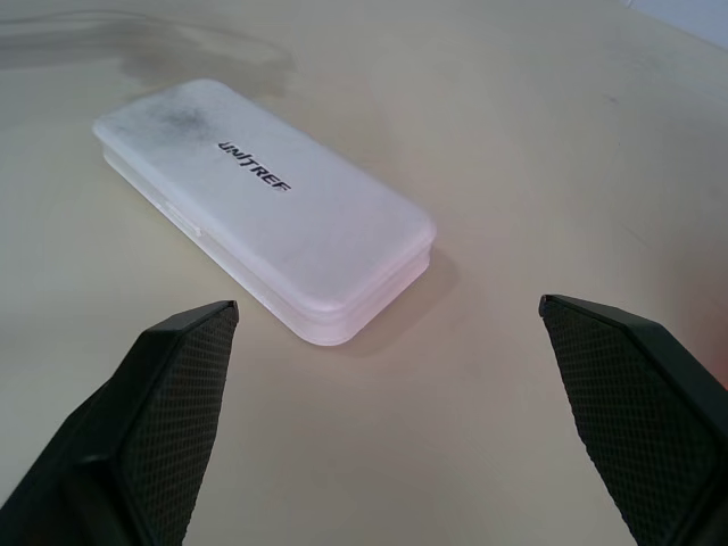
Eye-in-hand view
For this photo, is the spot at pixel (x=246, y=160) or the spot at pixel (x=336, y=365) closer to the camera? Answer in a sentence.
For the spot at pixel (x=246, y=160) versus the spot at pixel (x=336, y=365), closer to the camera is the spot at pixel (x=336, y=365).
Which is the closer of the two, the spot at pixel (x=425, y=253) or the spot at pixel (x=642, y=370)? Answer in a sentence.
Measured from the camera, the closer of the spot at pixel (x=425, y=253) and the spot at pixel (x=642, y=370) is the spot at pixel (x=642, y=370).
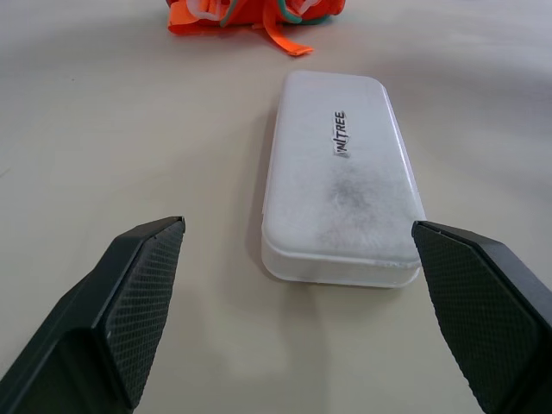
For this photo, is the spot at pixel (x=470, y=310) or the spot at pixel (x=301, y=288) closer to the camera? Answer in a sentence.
For the spot at pixel (x=470, y=310) versus the spot at pixel (x=301, y=288), closer to the camera is the spot at pixel (x=470, y=310).
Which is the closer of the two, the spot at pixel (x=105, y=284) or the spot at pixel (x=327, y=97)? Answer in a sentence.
Measured from the camera, the closer of the spot at pixel (x=105, y=284) and the spot at pixel (x=327, y=97) is the spot at pixel (x=105, y=284).
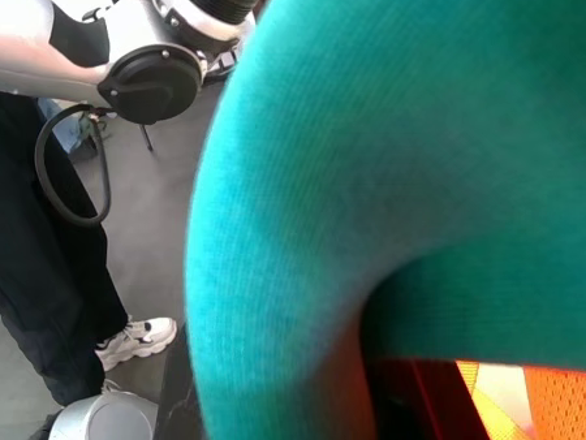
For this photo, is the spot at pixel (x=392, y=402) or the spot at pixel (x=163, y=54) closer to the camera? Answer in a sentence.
For the spot at pixel (x=392, y=402) versus the spot at pixel (x=163, y=54), closer to the camera is the spot at pixel (x=392, y=402).
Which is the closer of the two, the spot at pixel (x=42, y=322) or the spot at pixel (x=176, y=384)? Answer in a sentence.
Measured from the camera, the closer of the spot at pixel (x=42, y=322) and the spot at pixel (x=176, y=384) is the spot at pixel (x=176, y=384).
